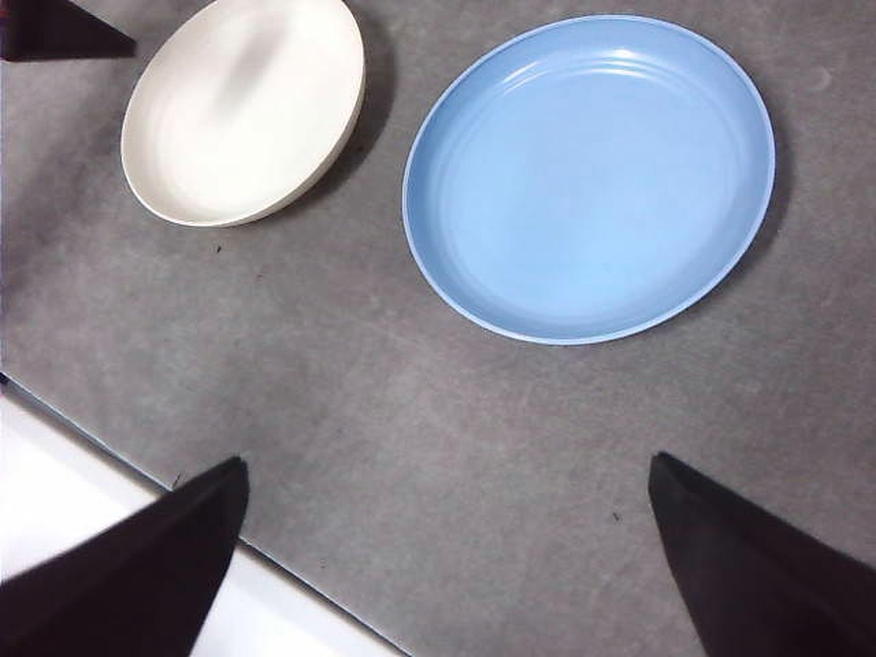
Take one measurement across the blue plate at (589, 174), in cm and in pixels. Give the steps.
True size ≈ 20.0 cm
Opposite edges: (404, 179), (772, 179)
Size in the image = 772 - 404 = 368 px
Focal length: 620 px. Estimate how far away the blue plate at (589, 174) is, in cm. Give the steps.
Depth = focal length · true size / size in the image = 620 · 20.0 / 368 = 33.7 cm
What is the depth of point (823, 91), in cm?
33.8
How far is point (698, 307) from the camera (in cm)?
32.3
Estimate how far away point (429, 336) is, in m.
0.36
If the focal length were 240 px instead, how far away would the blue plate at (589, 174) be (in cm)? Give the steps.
Depth = focal length · true size / size in the image = 240 · 20.0 / 368 = 13.0 cm
